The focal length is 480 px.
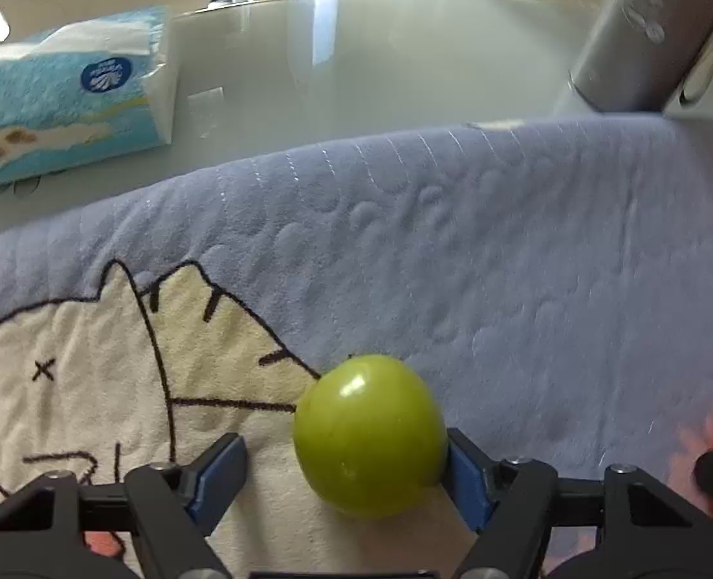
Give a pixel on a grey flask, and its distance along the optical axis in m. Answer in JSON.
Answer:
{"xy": [658, 41], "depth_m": 0.235}

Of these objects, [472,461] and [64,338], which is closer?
[472,461]

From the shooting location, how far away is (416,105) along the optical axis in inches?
11.04

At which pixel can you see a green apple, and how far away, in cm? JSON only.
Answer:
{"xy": [367, 442], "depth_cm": 12.4}

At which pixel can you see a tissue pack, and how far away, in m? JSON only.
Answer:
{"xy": [63, 93], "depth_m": 0.198}

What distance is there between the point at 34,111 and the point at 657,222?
0.33 metres

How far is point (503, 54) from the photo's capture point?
32.4 centimetres

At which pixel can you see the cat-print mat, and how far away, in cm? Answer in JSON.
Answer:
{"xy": [535, 274], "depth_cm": 19.8}

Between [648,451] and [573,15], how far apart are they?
41.2 centimetres

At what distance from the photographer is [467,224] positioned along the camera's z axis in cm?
20.3

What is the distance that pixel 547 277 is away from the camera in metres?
0.20

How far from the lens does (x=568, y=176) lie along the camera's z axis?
22.0 cm

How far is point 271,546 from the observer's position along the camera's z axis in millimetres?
138

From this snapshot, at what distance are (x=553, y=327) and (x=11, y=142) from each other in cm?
28.3

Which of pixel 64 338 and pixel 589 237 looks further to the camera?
pixel 589 237

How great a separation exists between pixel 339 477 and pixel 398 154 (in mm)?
144

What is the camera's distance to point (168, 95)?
9.51 inches

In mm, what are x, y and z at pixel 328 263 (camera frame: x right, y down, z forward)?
(-11, -10, 187)

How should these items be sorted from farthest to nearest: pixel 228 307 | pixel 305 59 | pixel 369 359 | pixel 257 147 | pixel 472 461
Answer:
pixel 305 59
pixel 257 147
pixel 228 307
pixel 369 359
pixel 472 461

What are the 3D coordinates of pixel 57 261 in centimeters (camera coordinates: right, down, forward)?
(-12.2, -1.4, 17.0)

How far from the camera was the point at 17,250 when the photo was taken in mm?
170
